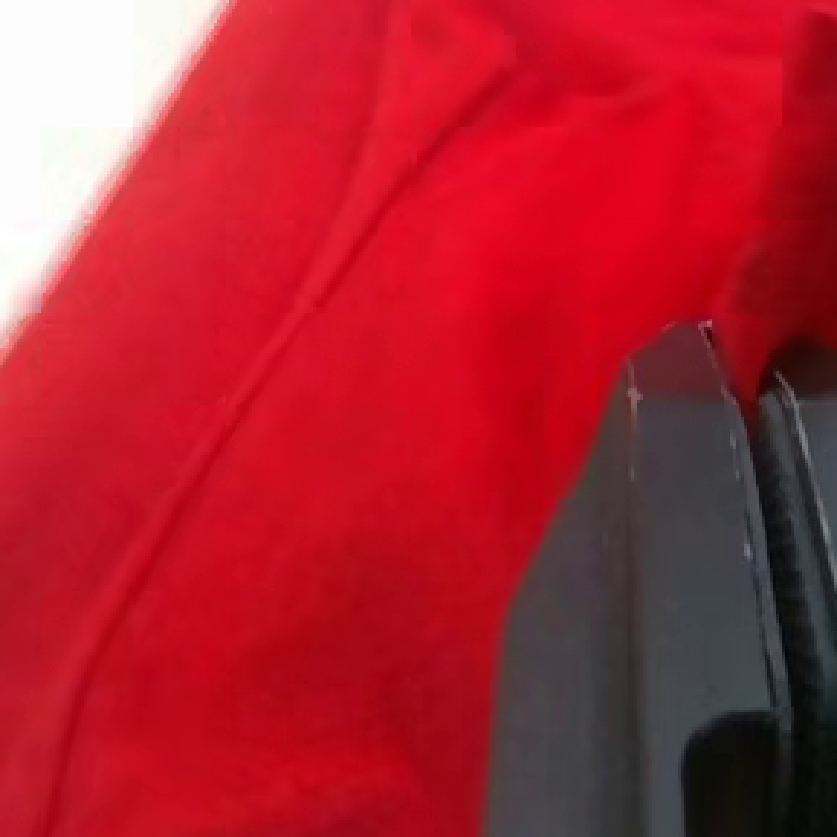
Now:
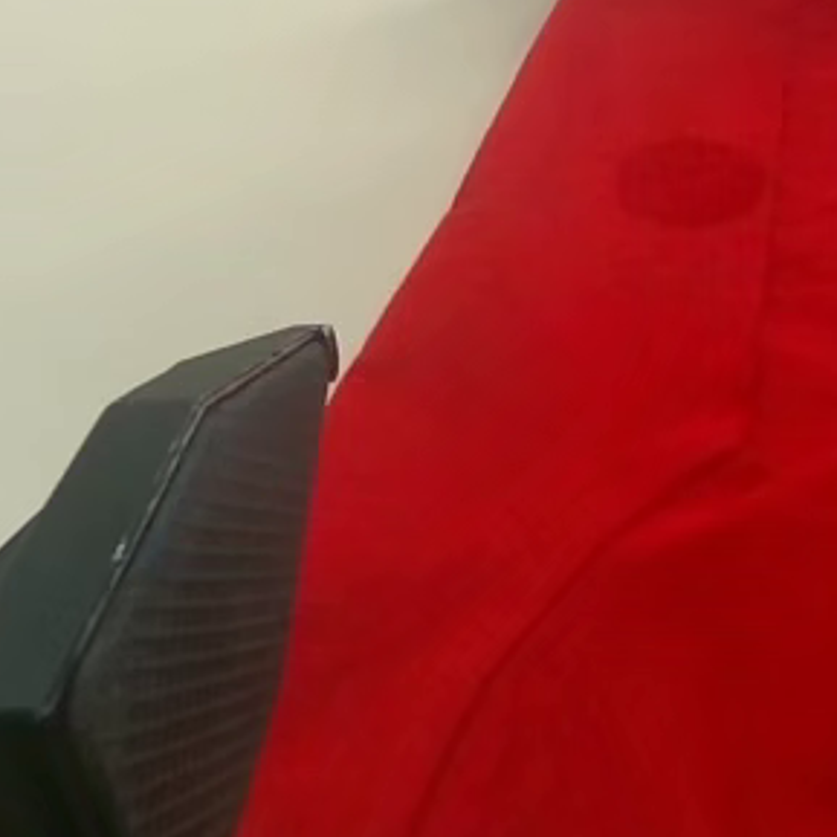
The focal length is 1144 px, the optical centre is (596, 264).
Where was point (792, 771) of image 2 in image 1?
hidden
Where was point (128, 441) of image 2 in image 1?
on the gripper
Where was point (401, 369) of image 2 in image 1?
[208, 130]
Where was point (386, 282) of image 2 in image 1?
[187, 37]
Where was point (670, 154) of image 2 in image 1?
out of view
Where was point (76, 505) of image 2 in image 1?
on the gripper
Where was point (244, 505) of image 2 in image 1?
on the gripper
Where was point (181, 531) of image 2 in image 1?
on the gripper
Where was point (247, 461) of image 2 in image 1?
on the gripper
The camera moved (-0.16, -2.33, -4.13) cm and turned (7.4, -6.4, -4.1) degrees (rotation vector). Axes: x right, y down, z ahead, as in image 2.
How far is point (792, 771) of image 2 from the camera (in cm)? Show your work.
Match in image 1: hidden, so can't triangulate
Depth by eye ≈ 17.5 cm
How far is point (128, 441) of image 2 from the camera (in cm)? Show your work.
Match in image 1: it moves with the camera, so can't triangulate
Depth by eye ≈ 7.2 cm
